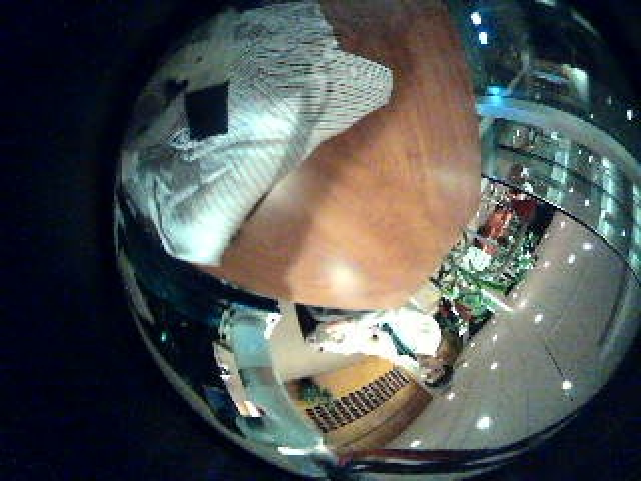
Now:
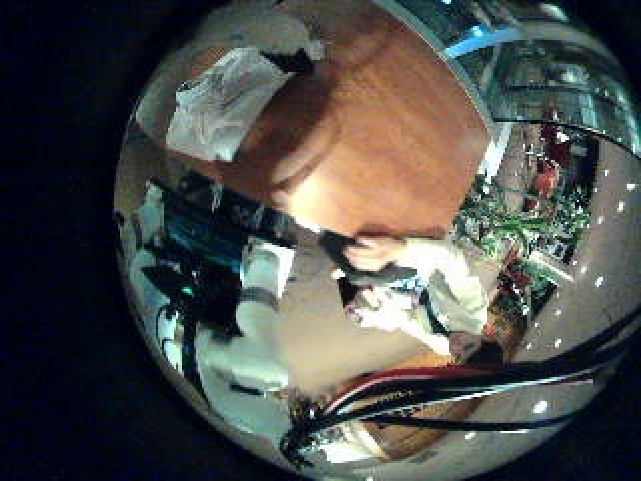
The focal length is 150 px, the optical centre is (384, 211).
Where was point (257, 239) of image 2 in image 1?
[239, 305]
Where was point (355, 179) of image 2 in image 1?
[368, 264]
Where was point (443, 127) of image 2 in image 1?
[454, 207]
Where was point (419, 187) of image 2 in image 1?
[416, 261]
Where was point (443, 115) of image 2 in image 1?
[458, 196]
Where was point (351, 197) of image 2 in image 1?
[359, 280]
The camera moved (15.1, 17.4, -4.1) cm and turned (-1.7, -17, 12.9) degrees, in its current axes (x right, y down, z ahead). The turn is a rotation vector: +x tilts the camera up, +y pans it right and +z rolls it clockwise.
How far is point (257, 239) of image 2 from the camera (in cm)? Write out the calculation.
Same point in image 1: (239, 305)
Lens distortion: too large to triangulate
Depth by eye: about 31.7 cm
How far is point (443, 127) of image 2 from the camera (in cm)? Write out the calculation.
Same point in image 1: (454, 207)
Lens distortion: too large to triangulate
Depth by eye: about 41.0 cm
